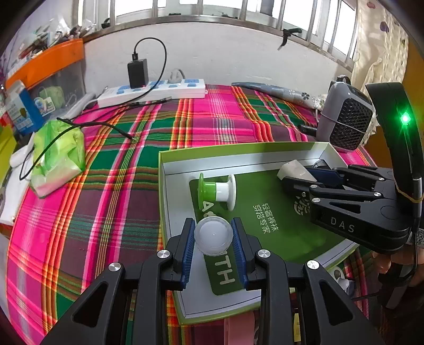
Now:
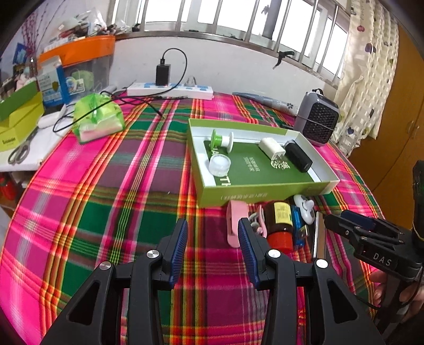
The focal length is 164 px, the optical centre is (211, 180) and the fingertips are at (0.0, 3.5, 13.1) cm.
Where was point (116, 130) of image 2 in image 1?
[74, 175]
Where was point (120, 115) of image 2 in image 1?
[74, 151]
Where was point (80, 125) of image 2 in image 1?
[33, 179]
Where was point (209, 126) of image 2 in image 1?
[195, 157]
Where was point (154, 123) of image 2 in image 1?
[121, 153]
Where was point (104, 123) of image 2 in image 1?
[55, 172]
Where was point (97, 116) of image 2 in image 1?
[45, 164]
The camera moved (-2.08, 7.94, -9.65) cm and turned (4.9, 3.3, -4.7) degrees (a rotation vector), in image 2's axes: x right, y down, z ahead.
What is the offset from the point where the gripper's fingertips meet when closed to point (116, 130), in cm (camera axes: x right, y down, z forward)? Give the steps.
In image 1: (74, 175)
Lens distortion: too large to triangulate
Depth by eye ≈ 24.4 cm
Right of the camera ≈ -16.8 cm
Down from the camera ≈ -8.7 cm
Offset = (right, down, depth) - fingertips = (-16.8, -8.7, 24.4) - (0.0, 3.5, 13.1) = (-16.8, -12.2, 11.3) cm
Between the fingers? no
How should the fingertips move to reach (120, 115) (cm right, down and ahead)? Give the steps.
In image 1: (74, 151)
Lens distortion: too large to triangulate
Depth by eye ≈ 24.1 cm
Right of the camera ≈ -16.2 cm
Down from the camera ≈ -11.6 cm
Offset = (right, down, depth) - fingertips = (-16.2, -11.6, 24.1) - (0.0, 3.5, 13.1) = (-16.2, -15.1, 11.0) cm
Between the fingers? no
